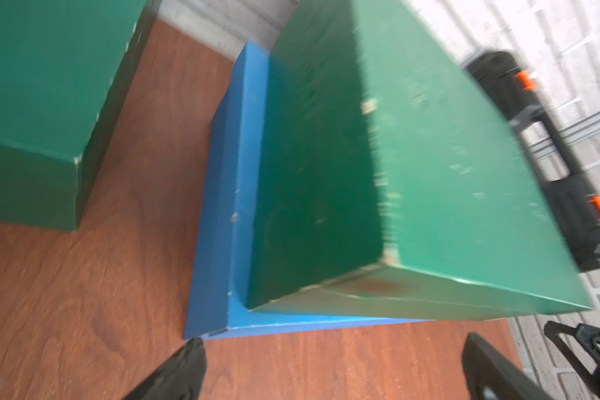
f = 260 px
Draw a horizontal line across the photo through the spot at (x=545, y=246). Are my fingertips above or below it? In the photo, the fingertips are below the spot at (x=545, y=246).
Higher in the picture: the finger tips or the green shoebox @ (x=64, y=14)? In the picture, the green shoebox @ (x=64, y=14) appears higher than the finger tips.
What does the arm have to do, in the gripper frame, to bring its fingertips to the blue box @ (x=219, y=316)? The gripper should go 3.0 inches left, 2.1 inches down and 2.1 inches forward.
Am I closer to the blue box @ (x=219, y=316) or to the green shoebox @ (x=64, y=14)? The blue box is the nearer one.
